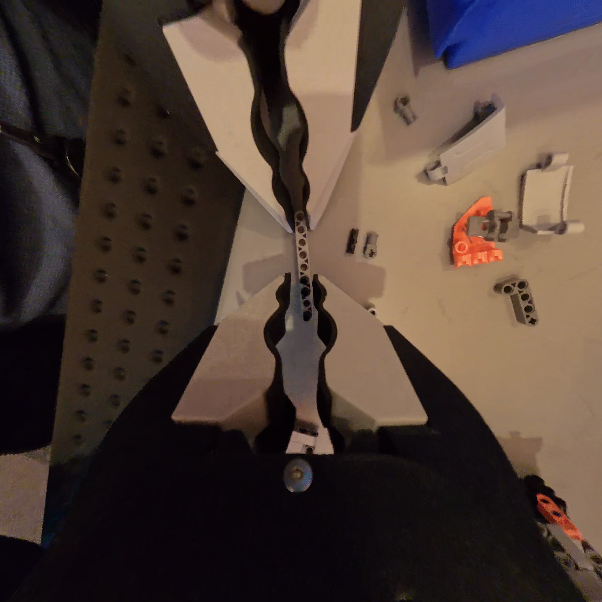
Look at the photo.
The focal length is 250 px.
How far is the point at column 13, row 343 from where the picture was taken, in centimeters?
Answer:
Roughly 20.1 cm.
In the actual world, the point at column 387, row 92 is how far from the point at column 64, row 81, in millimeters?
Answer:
Roughly 225 mm.
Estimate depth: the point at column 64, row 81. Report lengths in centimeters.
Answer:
Roughly 18.1 cm.
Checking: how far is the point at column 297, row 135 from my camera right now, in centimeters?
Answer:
Roughly 16.0 cm.
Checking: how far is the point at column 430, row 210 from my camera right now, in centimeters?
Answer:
Roughly 16.0 cm.
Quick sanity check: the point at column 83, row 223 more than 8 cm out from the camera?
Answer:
Yes.
